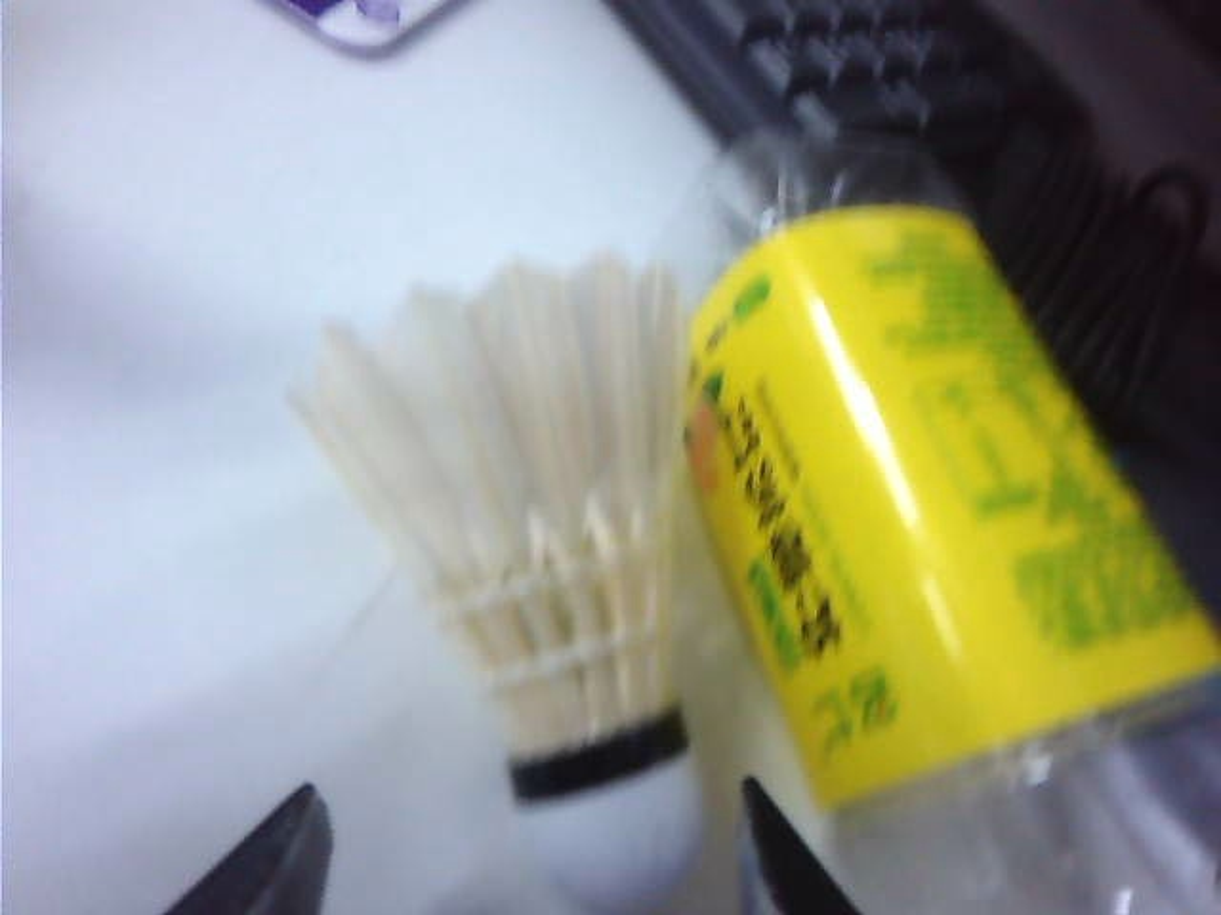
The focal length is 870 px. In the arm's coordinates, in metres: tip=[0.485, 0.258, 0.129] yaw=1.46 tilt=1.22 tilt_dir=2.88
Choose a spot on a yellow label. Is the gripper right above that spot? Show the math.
Yellow label: pixel (956, 582)
Where the gripper would land: (452, 863)
Error right in the picture: about 0.051 m
Error up in the picture: about 0.030 m
Picture right, in the arm's axes = (cos(yaw), sin(yaw)) = (cos(1.46), sin(1.46)) = (0.111, 0.994)
Picture up, in the arm's axes = (-sin(yaw), cos(yaw)) = (-0.994, 0.111)
Move = error right * picture right + error up * picture up = 0.051 * (0.111, 0.994) + 0.030 * (-0.994, 0.111) = (-0.024, 0.054) m
New position = tip + move = (0.485, 0.258) + (-0.024, 0.054) = (0.461, 0.312) m
Distance to move = sqrt((-0.024)^2 + 0.054^2) = 0.059 m
Lined up (within 0.02 m)? 0.059 >= 0.02, so no
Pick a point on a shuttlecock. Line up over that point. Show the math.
Shuttlecock: pixel (502, 433)
Where the gripper would land: (452, 863)
Error right in the picture: about -0.011 m (measured in the arm's xy plane; from this camera angle, the point appears right of the landing spot)
Error up in the picture: about 0.041 m
Picture right, in the arm's axes = (cos(yaw), sin(yaw)) = (cos(1.46), sin(1.46)) = (0.111, 0.994)
Picture up, in the arm's axes = (-sin(yaw), cos(yaw)) = (-0.994, 0.111)
Move = error right * picture right + error up * picture up = -0.011 * (0.111, 0.994) + 0.041 * (-0.994, 0.111) = (-0.042, -0.006) m
New position = tip + move = (0.485, 0.258) + (-0.042, -0.006) = (0.443, 0.252) m
Distance to move = sqrt((-0.042)^2 + (-0.006)^2) = 0.042 m
Lined up already (within 0.02 m)? 0.042 >= 0.02, so no
